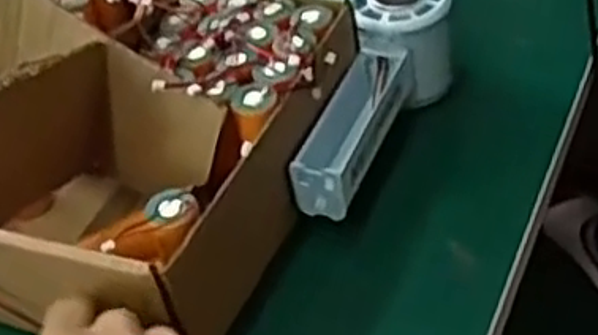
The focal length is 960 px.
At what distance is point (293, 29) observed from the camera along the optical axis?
0.480 meters

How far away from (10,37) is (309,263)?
18.9 cm

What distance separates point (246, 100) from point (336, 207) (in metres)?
0.066

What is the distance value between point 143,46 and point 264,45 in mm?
59

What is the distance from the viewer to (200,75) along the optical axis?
1.518 feet

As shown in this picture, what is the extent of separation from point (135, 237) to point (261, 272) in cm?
9.0

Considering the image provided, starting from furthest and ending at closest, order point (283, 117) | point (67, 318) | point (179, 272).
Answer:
point (283, 117)
point (179, 272)
point (67, 318)

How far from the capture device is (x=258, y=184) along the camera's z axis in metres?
0.431

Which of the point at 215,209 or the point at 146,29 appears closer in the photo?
the point at 215,209

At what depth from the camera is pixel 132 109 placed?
0.462 metres

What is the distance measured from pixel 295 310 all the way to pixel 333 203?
0.054 meters

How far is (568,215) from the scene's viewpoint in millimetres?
1409

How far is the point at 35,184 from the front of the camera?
1.461ft

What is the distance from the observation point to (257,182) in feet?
1.408

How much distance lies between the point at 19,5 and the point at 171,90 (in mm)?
106

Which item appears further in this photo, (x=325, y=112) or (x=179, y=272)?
(x=325, y=112)

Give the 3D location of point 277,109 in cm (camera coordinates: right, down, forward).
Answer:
(-0.9, -2.6, 43.9)

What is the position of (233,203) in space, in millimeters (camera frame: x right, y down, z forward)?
(-28, 15, 416)

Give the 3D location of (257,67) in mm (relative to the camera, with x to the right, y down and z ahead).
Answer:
(-19, -47, 460)

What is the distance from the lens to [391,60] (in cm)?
50.3

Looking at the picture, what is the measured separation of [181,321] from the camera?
0.392 meters

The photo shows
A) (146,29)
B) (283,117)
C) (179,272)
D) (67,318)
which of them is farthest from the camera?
(146,29)
